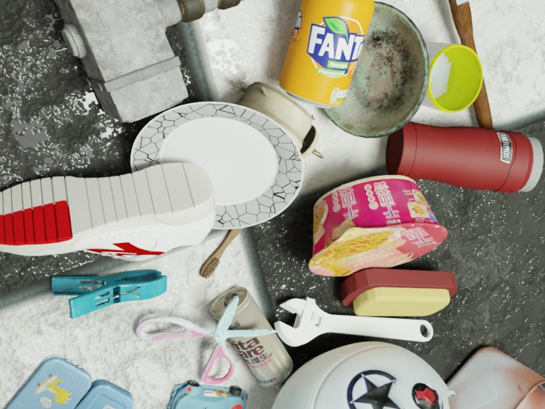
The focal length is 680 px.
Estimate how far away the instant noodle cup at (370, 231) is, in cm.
85.9
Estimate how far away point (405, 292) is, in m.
0.934
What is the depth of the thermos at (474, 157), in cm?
92.6
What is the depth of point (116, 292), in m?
0.765
